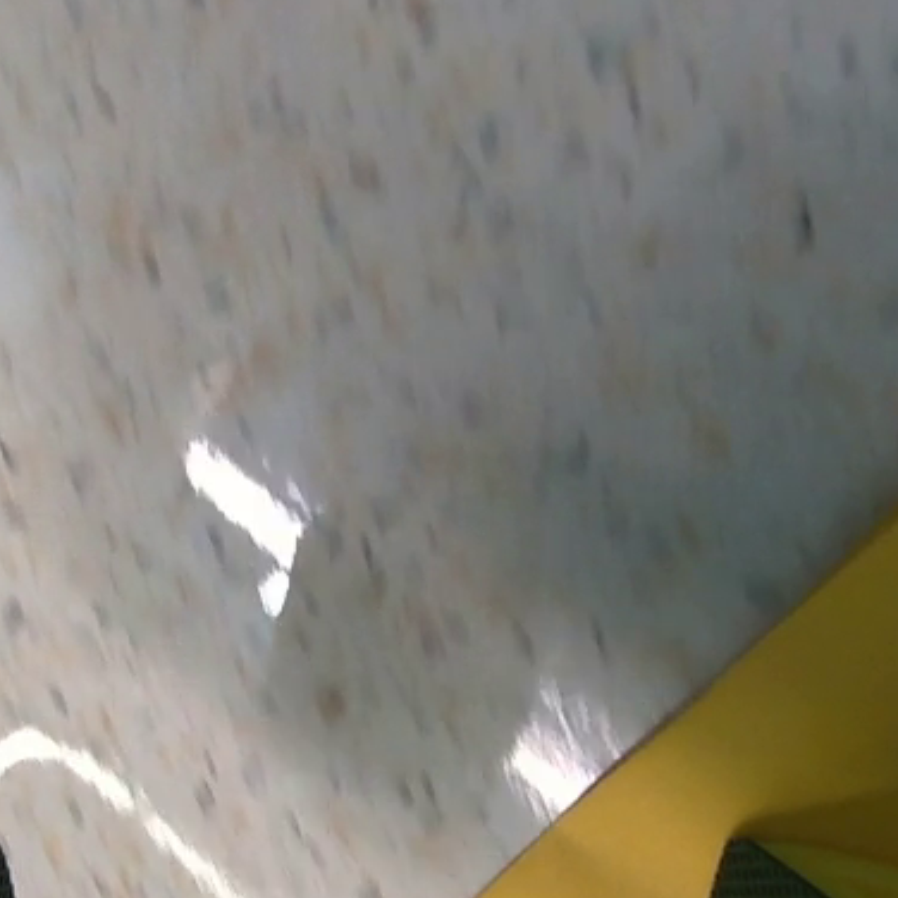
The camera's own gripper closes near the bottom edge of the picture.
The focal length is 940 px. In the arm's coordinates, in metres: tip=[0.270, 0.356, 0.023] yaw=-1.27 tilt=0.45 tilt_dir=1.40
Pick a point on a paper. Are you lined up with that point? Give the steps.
Paper: at (827, 746)
Where the gripper would land: (417, 812)
Gap right in the image ≈ 0.040 m
Gap up in the image ≈ 0.017 m
Image right, in the arm's axes = (cos(yaw), sin(yaw)) = (cos(-1.27), sin(-1.27)) = (0.296, -0.955)
Image up, in the arm's axes = (-sin(yaw), cos(yaw)) = (0.955, 0.296)
Move = gap right × image right + gap up × image up = 0.040 × (0.296, -0.955) + 0.017 × (0.955, 0.296) = (0.028, -0.033) m
New position = tip + move = (0.270, 0.356) + (0.028, -0.033) = (0.298, 0.323) m
Distance to move = √(0.028² + (-0.033)²) = 0.043 m
Lined up (within 0.02 m)? 0.043 ≥ 0.02, so no
